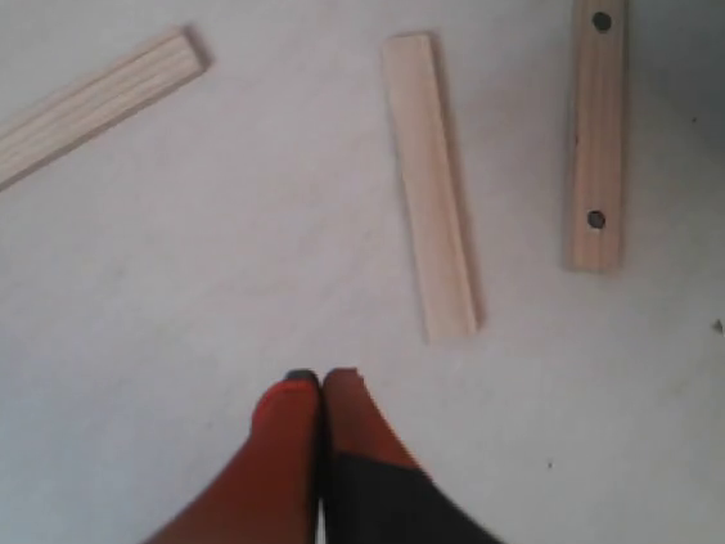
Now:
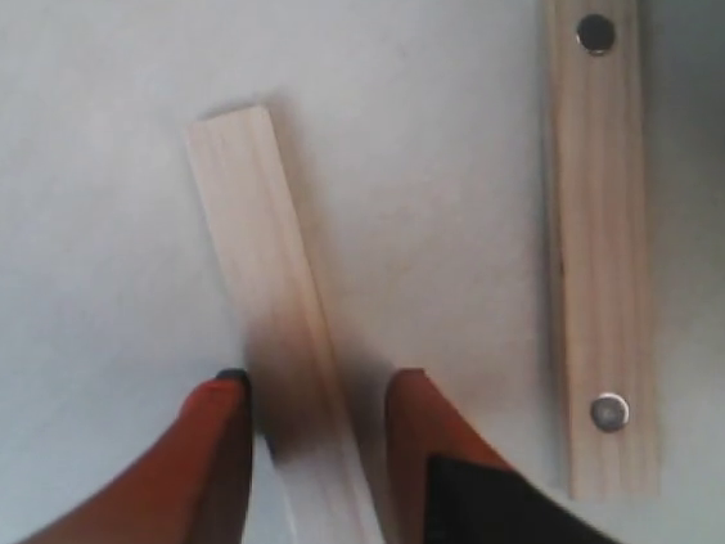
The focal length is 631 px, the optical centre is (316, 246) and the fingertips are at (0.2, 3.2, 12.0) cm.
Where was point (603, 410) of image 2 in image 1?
[594, 217]
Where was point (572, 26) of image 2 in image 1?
[589, 16]
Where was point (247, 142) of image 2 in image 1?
[415, 55]
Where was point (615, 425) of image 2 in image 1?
[599, 225]
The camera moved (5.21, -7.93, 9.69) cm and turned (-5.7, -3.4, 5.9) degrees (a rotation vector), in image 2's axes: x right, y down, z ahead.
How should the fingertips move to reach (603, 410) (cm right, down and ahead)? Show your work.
Match in image 1: (594, 217)
Lens distortion: small
Corrected for the turn = (594, 217) rotated by (5.7, 3.4, -5.9) degrees = (636, 120)
Disparity in y = 120 - 410 = -290 px
Pixels from centre = 120 - 246 = -126 px
Depth = (focal length * move down - pixels from centre * move ahead) / disparity = (631 * (-7.93) - (-126) * 9.69) / (-290) = (-5003.83 - (-1220.94)) / (-290) = -3782.89 / (-290) = 13.0 cm
Right of the camera = (x - centre x) * depth / focal length = (603 - 316) * 13.0 / 631 = 5.9 cm
Down from the camera = (y - centre y) * depth / focal length = (410 - 246) * 13.0 / 631 = 3.4 cm
Offset = (right, down, depth) - fingertips = (5.9, 3.4, 13.0) - (0.2, 3.2, 12.0) = (5.7, 0.2, 1.0) cm
Between the fingers? no
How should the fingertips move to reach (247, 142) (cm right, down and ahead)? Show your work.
Match in image 1: (415, 55)
Lens distortion: small
Corrected for the turn = (415, 55) rotated by (5.7, 3.4, -5.9) degrees = (434, -30)
Disparity in x = 434 - 247 = 187 px
Pixels from centre = 434 - 316 = 118 px
Depth = (focal length * move right - pixels from centre * move ahead) / disparity = (631 * 5.21 - 118 * 9.69) / 187 = (3287.51 - 1143.42) / 187 = 2144.09 / 187 = 11.5 cm
Right of the camera = (x - centre x) * depth / focal length = (247 - 316) * 11.5 / 631 = -1.3 cm
Down from the camera = (y - centre y) * depth / focal length = (142 - 246) * 11.5 / 631 = -1.9 cm
Offset = (right, down, depth) - fingertips = (-1.3, -1.9, 11.5) - (0.2, 3.2, 12.0) = (-1.5, -5.1, -0.5) cm
Between the fingers? no
